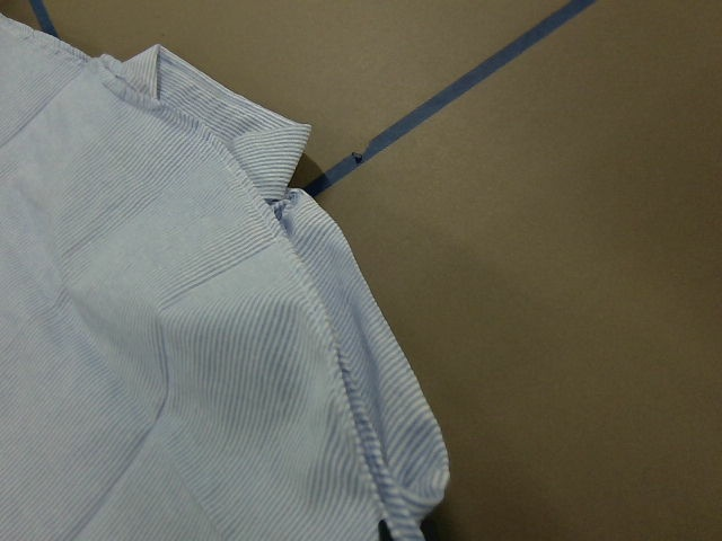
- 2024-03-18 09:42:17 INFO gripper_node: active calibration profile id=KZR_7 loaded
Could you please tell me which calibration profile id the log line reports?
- KZR_7
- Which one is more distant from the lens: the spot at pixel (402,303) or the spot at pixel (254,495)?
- the spot at pixel (402,303)
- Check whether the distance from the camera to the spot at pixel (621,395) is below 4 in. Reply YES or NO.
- NO
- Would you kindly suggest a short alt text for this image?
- Striped garment on a brown surface
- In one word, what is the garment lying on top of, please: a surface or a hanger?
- Surface
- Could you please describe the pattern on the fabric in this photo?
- The fabric has thin blue and white stripes.
